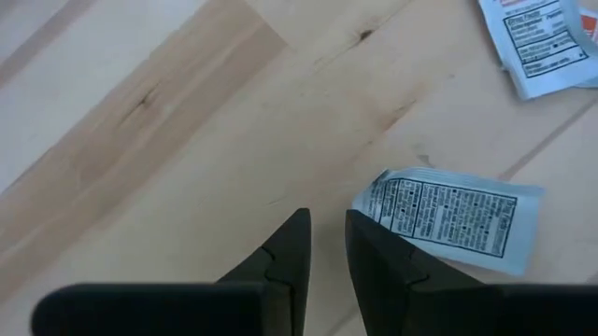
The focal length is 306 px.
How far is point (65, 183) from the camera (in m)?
0.123
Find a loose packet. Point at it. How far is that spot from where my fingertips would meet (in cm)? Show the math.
Where the fingertips would meet: pixel (328, 220), depth ≈ 10.9 cm
Loose packet: pixel (449, 217), depth ≈ 11.0 cm
Forward = object depth − fingertip depth = 11.0 − 10.9 = 0.1 cm
Right of the fingertips ≈ 4.3 cm
Down from the fingertips ≈ -0.1 cm
Straight-line distance = √(forward² + right² + down²) = √(0.1² + 4.3² + (-0.1)²) = 4.3 cm
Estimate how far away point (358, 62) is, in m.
0.116
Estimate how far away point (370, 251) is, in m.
0.078
